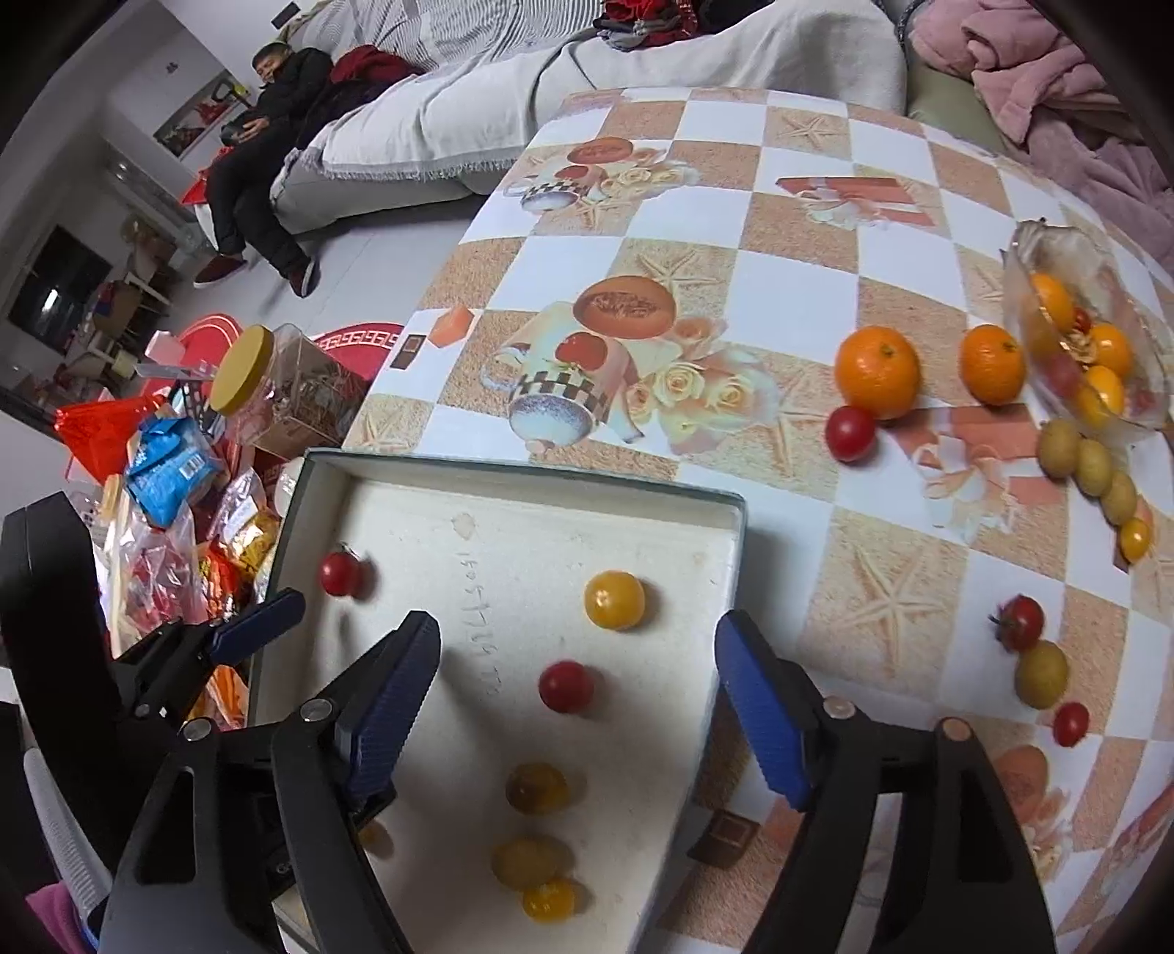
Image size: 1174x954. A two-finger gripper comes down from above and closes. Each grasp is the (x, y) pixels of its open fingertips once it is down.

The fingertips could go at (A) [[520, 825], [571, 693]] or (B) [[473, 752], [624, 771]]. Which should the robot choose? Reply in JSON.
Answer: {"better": "B", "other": "blocked"}

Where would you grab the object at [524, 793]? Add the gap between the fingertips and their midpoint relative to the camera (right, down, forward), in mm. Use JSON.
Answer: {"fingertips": [[495, 778], [597, 789]], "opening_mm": 41, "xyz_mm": [-12, 108, 148]}

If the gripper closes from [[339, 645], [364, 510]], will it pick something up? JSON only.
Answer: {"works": true}

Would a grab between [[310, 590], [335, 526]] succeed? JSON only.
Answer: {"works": false, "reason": "misses"}

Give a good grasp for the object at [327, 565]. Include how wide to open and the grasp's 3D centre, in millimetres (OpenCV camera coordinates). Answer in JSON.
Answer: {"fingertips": [[338, 613], [349, 538]], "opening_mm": 39, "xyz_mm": [-118, 38, 205]}

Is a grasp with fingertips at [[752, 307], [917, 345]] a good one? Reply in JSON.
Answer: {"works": false, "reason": "slips"}

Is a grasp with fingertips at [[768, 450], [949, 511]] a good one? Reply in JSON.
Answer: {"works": false, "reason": "slips"}

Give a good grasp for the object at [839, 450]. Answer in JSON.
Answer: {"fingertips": [[803, 389], [932, 426]]}

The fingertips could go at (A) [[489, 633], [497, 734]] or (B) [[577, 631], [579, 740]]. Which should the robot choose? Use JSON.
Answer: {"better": "B", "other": "misses"}

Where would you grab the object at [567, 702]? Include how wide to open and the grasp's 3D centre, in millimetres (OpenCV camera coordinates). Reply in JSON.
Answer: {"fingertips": [[557, 634], [589, 737]], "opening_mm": 41, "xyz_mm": [-1, 68, 158]}

